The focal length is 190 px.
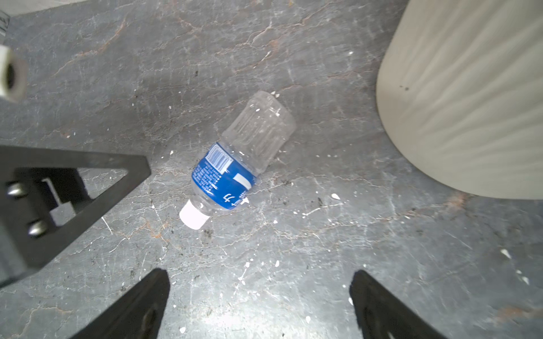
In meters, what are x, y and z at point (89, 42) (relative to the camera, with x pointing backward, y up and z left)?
(-0.364, 0.229, 0.324)

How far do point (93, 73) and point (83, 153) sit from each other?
1.108 feet

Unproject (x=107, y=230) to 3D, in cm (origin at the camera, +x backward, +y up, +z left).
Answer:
(-28.6, -8.6, 22.9)

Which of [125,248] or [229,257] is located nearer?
[229,257]

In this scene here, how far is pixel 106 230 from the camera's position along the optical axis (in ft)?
0.94

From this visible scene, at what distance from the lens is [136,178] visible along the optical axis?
0.456 feet

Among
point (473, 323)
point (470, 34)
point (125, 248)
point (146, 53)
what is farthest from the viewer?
point (146, 53)

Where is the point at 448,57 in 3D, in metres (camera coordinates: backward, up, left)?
(-0.116, 0.064, -0.116)

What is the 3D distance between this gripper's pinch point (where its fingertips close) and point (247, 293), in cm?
16.2

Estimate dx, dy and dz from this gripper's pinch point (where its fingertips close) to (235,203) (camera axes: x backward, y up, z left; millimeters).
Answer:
(-109, 17, 25)

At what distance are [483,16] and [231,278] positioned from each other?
0.921 feet

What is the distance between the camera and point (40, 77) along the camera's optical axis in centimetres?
38.0

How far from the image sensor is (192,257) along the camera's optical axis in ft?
0.82

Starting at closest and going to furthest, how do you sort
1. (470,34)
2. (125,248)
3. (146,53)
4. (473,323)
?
1. (470,34)
2. (473,323)
3. (125,248)
4. (146,53)

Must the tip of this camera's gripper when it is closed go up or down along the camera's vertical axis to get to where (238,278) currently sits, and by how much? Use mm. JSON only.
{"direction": "down", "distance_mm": 74}

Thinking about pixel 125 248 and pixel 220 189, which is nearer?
pixel 220 189

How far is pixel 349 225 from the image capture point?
8.53 inches

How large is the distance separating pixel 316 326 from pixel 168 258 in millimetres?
199

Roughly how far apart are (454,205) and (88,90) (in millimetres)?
559

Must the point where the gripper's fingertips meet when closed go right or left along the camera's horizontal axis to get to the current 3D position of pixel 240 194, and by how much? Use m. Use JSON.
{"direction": "left", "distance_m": 0.019}

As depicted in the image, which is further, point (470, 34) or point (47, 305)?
point (47, 305)

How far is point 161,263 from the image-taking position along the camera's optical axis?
25.9cm

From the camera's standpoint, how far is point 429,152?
0.17m

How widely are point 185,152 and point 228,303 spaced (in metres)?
0.20

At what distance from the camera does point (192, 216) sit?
0.721ft

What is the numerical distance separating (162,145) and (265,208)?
18.1cm

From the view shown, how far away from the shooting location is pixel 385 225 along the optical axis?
209mm
